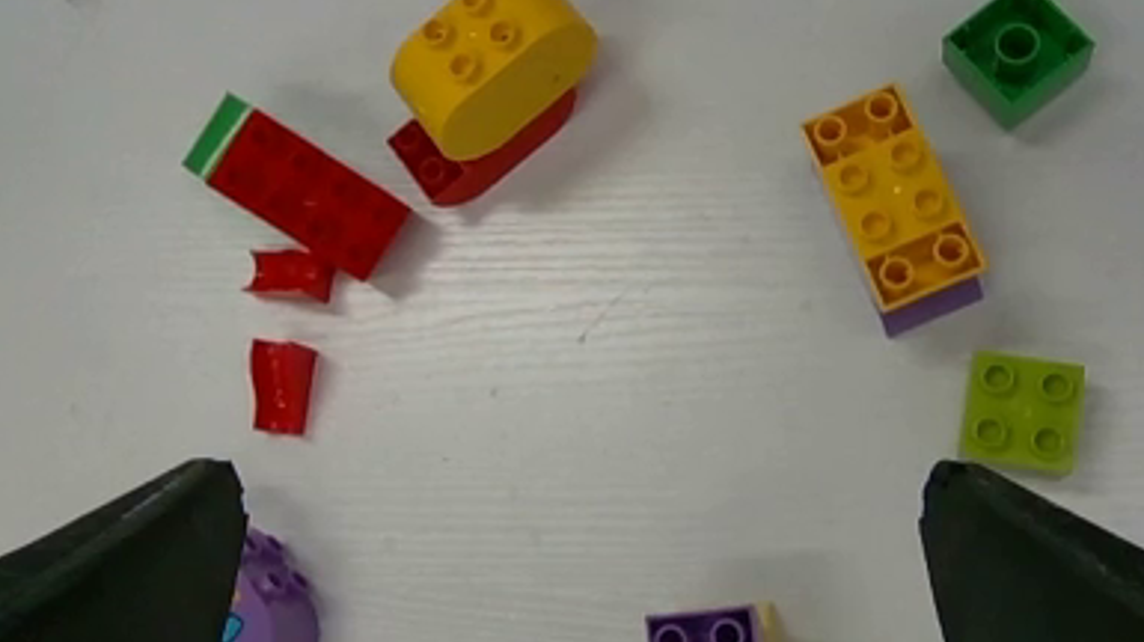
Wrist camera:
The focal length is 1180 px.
Relative to the red brick at <307, 191>, the orange brick at <898, 203> is on the right in the image.
For the dark green brick at <1017, 49> versus the orange brick at <898, 203> in the camera frame, the vertical direction is up.
Vertical direction in the photo, the red brick at <307, 191> to the dark green brick at <1017, 49>: up.
With the red brick at <307, 191> as the reference, the lime square lies to the right in the picture.
Left/right direction to push the yellow rounded brick at <491, 37> to the red brick at <307, 191>: left.
In image terms, the vertical direction the red brick at <307, 191> must move to reach the lime square is down.
